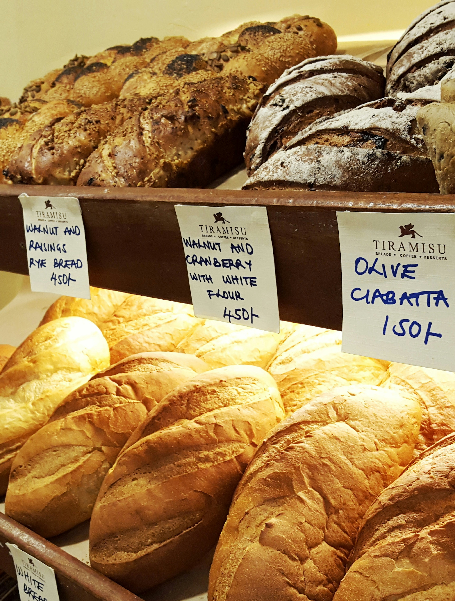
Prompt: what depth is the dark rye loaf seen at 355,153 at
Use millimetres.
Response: 826

